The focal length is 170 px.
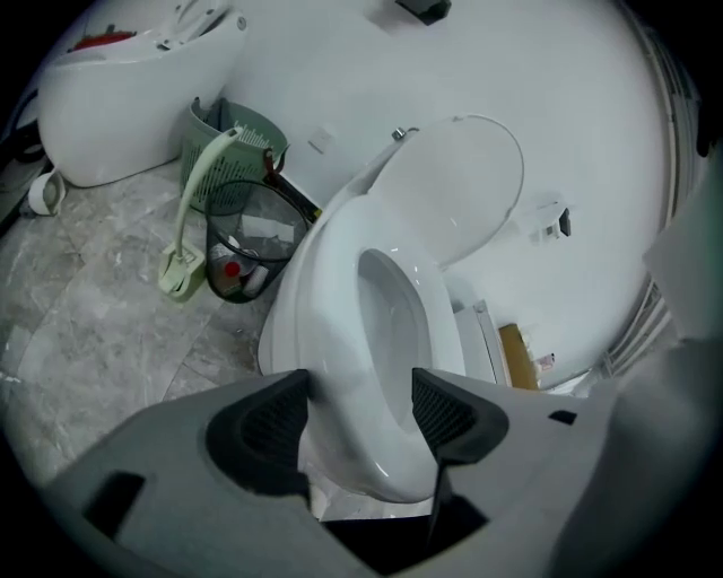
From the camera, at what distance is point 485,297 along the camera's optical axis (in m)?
1.057

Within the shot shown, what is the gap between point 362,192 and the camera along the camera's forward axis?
37.1cm

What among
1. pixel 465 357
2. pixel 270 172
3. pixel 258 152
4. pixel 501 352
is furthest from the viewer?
pixel 465 357

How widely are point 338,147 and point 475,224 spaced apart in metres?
0.636

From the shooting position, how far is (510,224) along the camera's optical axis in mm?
689

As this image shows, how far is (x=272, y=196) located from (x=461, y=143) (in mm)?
838

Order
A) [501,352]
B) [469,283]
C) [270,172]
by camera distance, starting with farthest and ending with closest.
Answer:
1. [469,283]
2. [501,352]
3. [270,172]

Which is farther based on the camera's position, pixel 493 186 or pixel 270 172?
pixel 270 172

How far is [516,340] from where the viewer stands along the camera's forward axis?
1.057m

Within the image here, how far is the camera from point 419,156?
0.327 metres

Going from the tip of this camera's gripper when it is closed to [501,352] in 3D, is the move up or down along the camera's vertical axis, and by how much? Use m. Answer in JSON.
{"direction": "down", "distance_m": 0.267}

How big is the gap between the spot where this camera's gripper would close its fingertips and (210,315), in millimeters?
505

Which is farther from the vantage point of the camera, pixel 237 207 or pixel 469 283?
pixel 469 283

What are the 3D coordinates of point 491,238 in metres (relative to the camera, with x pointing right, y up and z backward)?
(0.396, 0.148, -0.431)

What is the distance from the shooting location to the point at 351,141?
1.951ft

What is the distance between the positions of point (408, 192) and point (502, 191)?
279mm

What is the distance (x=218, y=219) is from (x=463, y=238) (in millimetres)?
837

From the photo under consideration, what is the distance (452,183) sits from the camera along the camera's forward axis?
36.2 cm

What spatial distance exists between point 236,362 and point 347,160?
34.01 inches

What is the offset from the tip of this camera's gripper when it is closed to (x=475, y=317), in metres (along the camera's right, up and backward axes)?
(0.672, -0.128, -0.790)

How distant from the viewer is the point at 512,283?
92.9 cm

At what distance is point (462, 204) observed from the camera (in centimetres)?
39.2

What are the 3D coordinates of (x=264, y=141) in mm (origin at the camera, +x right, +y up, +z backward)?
(-376, 573, -493)

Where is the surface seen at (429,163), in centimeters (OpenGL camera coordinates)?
(16.4, 29.6, -33.6)

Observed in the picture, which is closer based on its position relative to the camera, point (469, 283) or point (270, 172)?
point (270, 172)

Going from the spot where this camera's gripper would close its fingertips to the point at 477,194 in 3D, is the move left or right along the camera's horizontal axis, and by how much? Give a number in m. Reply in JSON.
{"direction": "right", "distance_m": 0.304}

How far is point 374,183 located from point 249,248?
0.502m
